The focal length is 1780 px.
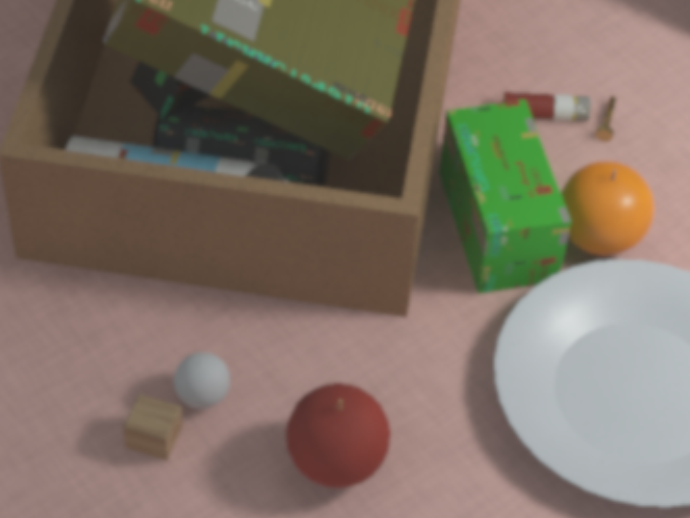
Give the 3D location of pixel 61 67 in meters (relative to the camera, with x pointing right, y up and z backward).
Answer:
(-0.216, 0.145, -1.349)

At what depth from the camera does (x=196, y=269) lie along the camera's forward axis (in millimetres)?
1325

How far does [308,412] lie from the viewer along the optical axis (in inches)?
47.39

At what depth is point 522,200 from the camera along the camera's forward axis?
1307mm

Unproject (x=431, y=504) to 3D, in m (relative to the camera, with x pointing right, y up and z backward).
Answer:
(0.059, -0.169, -1.234)

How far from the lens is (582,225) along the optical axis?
1334 millimetres

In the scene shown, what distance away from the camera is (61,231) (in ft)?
4.316

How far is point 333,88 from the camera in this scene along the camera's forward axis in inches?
49.72

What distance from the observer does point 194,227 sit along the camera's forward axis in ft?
4.221

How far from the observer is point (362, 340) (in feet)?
4.320

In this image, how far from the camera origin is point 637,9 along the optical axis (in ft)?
5.058

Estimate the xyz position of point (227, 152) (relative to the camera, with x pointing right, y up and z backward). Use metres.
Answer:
(-0.090, 0.081, -1.365)
